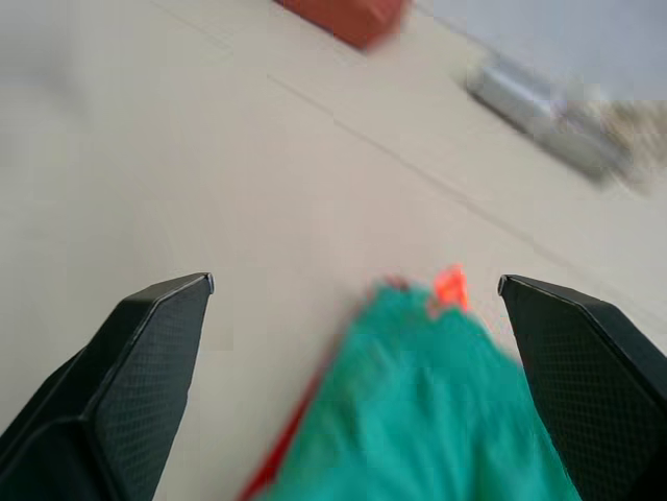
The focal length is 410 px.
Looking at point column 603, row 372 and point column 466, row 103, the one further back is point column 466, row 103.
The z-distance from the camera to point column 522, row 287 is 10 cm.
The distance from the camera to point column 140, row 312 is 7 cm.
